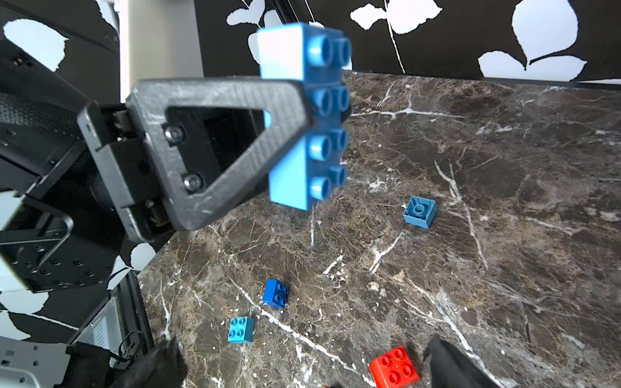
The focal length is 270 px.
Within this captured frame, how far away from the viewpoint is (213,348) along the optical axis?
43.3 centimetres

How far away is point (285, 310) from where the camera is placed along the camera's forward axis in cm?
40.9

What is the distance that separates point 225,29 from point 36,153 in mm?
604

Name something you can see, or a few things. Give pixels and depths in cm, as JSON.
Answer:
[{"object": "oblong light blue lego brick", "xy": [291, 175], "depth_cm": 11.0}, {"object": "small light blue brick", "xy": [419, 211], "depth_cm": 37.9}]

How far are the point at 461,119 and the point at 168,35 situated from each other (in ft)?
1.46

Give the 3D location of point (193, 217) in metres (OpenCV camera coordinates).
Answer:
(-0.053, 0.010, 0.121)

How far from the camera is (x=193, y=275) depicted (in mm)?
552

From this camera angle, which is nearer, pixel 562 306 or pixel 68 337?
pixel 562 306

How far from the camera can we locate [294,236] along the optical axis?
1.581 feet

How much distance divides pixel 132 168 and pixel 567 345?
37.3 centimetres

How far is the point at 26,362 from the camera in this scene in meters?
0.32

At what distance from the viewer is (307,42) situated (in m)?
0.09

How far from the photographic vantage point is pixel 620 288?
26.1cm

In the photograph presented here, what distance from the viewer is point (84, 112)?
112mm

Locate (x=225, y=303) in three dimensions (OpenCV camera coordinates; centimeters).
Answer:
(-15.1, 18.2, 47.2)

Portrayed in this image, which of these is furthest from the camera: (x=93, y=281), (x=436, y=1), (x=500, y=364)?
(x=436, y=1)

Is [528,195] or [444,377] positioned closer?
[444,377]

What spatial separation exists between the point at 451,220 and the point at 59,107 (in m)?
0.41
